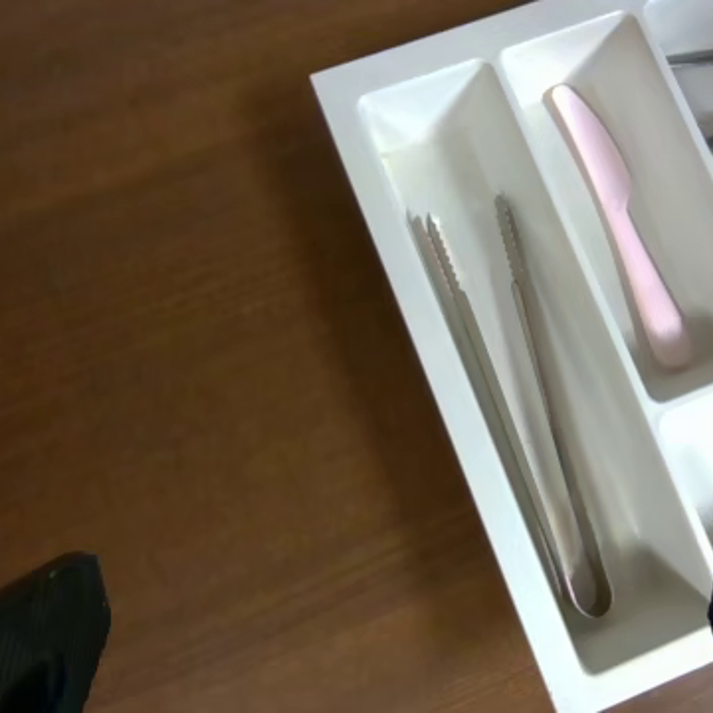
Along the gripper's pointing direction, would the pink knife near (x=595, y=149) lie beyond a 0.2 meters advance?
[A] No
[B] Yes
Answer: [B]
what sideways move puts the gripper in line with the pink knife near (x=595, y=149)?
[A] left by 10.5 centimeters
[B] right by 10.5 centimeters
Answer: [B]
